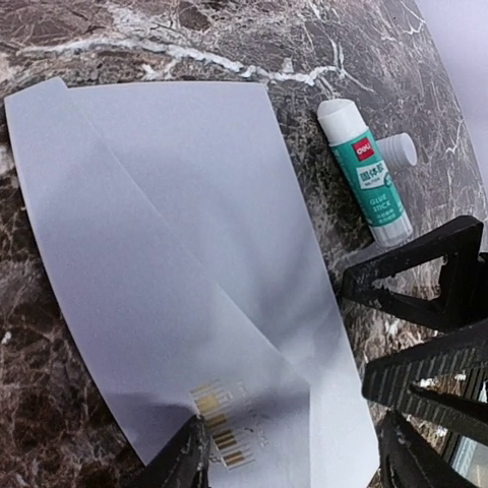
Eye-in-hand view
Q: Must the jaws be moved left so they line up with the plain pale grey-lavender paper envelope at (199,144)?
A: yes
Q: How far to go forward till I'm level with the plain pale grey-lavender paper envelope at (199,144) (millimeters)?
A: roughly 61 mm
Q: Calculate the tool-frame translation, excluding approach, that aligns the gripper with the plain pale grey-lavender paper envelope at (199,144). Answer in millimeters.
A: 34 mm left, 71 mm up
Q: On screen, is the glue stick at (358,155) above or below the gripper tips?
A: above
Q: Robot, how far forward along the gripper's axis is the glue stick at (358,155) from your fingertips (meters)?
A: roughly 0.112 m
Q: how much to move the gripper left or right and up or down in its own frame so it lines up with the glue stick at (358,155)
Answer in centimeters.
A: 3.3 cm right, 6.0 cm up
